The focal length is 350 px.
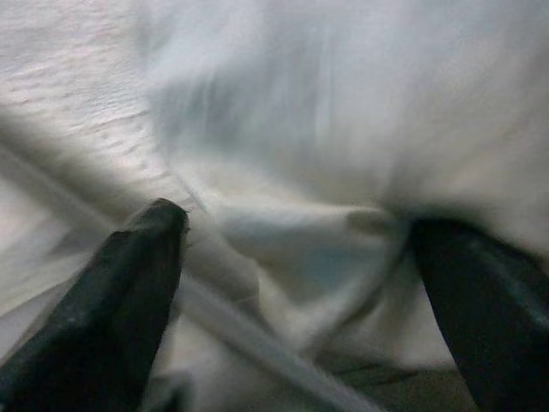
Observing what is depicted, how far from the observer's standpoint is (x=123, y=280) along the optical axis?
0.062m

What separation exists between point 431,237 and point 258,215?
0.043 m

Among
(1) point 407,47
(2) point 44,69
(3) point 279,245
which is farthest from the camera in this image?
(2) point 44,69

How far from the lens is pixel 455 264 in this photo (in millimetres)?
76

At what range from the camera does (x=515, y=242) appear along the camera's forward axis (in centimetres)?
7.2

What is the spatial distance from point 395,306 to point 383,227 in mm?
27

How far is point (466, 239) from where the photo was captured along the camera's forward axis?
0.073 meters

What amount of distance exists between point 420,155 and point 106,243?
0.067 meters

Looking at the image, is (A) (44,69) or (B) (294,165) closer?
(B) (294,165)

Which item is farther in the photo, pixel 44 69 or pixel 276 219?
pixel 44 69

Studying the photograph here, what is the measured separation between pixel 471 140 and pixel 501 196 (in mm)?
13

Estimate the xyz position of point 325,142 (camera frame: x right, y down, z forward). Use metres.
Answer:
(0.012, -0.015, 0.087)

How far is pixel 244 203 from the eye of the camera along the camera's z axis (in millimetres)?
95

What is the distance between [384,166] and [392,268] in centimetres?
3.0

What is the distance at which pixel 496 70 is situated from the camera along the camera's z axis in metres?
0.065

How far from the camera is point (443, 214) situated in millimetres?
78

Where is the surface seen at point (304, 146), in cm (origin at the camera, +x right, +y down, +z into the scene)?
(0.8, -1.5, 9.2)

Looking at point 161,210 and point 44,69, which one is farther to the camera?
point 44,69

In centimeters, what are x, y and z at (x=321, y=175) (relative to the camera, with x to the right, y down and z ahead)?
(1.2, -0.7, 8.8)

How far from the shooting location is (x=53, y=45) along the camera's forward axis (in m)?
0.356

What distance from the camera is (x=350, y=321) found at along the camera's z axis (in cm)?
9.5

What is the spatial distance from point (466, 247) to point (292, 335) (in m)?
0.054

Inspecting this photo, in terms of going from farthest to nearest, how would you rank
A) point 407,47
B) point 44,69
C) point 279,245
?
point 44,69, point 279,245, point 407,47
